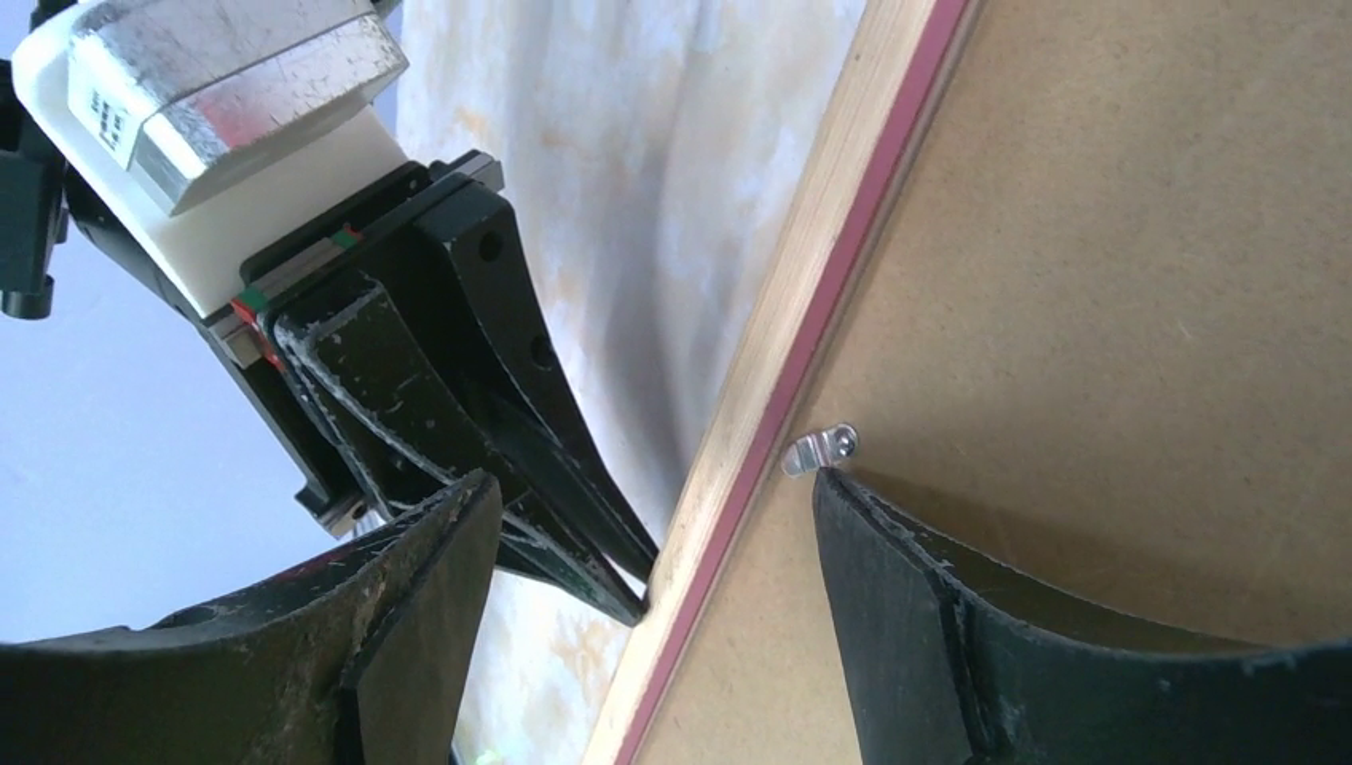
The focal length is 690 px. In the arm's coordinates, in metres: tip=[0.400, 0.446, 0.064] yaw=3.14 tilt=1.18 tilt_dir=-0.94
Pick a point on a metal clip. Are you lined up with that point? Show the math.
Metal clip: pixel (818, 448)
Where the gripper would land, going straight down: (751, 471)
Error right in the image ≈ 0.017 m
Error up in the image ≈ 0.007 m
Image right, in the arm's axes = (cos(yaw), sin(yaw)) = (cos(3.14), sin(3.14)) = (-1.000, 0.002)
Image up, in the arm's axes = (-sin(yaw), cos(yaw)) = (-0.002, -1.000)
Move = error right * image right + error up * image up = 0.017 * (-1.000, 0.002) + 0.007 * (-0.002, -1.000) = (-0.017, -0.007) m
Target = tip + move = (0.400, 0.446) + (-0.017, -0.007) = (0.383, 0.439) m
Length of the move = sqrt((-0.017)^2 + (-0.007)^2) = 0.018 m
Lined up (within 0.02 m)? 0.018 < 0.02, so yes
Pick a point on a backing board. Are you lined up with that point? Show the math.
Backing board: pixel (1116, 286)
Where the gripper would land, going straight down: (751, 471)
Error right in the image ≈ 0.076 m
Error up in the image ≈ 0.037 m
Image right, in the arm's axes = (cos(yaw), sin(yaw)) = (cos(3.14), sin(3.14)) = (-1.000, 0.002)
Image up, in the arm's axes = (-sin(yaw), cos(yaw)) = (-0.002, -1.000)
Move = error right * image right + error up * image up = 0.076 * (-1.000, 0.002) + 0.037 * (-0.002, -1.000) = (-0.076, -0.037) m
Target = tip + move = (0.400, 0.446) + (-0.076, -0.037) = (0.324, 0.409) m
Length of the move = sqrt((-0.076)^2 + (-0.037)^2) = 0.085 m
Lined up (within 0.02 m)? 0.085 >= 0.02, so no
